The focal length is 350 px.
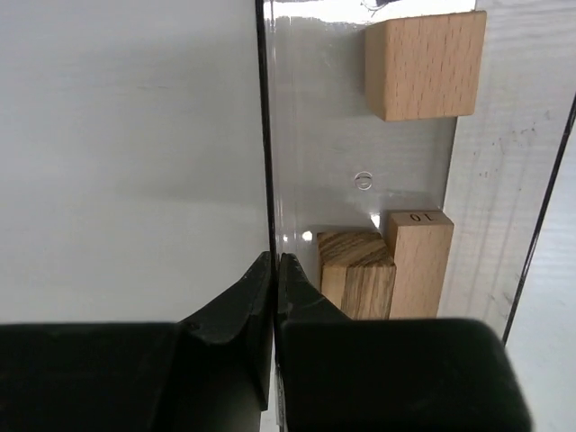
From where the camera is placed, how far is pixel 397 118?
123 millimetres

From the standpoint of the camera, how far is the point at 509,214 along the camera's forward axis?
0.154 m

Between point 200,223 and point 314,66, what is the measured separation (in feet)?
0.318

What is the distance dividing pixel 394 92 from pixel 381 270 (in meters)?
0.071

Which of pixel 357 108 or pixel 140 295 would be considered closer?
pixel 357 108

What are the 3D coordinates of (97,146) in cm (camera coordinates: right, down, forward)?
(-9.9, -3.8, 17.9)

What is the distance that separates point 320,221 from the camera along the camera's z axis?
17.4 cm

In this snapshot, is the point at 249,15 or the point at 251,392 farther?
the point at 249,15

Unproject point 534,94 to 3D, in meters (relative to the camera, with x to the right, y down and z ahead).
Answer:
(0.093, -0.049, 0.133)

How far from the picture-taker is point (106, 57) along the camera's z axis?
0.159m

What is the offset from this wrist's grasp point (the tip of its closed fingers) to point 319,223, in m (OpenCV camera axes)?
(0.020, -0.015, 0.025)

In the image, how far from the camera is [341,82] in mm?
145

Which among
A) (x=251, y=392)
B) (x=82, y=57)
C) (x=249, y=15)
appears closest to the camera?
(x=251, y=392)

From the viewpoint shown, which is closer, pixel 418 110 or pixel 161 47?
pixel 418 110

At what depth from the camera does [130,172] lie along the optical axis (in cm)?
18.2

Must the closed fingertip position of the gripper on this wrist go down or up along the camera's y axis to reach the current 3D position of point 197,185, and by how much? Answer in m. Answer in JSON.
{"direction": "up", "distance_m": 0.034}

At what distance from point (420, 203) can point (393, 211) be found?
12 millimetres

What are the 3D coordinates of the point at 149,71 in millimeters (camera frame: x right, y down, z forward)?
(-64, -68, 158)

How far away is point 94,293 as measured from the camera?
0.741 feet

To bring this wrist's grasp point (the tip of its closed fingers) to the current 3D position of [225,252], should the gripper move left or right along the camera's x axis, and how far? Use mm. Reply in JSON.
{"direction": "left", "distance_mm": 30}

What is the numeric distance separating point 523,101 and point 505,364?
0.139 metres

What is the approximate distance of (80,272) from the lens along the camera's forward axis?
22.0 centimetres

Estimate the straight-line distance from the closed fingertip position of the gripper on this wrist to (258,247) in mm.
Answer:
38

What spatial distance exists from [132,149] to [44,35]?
6.2 centimetres

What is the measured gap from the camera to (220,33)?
0.477 ft

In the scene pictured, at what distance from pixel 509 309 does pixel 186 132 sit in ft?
0.590

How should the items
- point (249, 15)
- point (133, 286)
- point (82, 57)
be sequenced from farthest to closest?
point (133, 286)
point (82, 57)
point (249, 15)
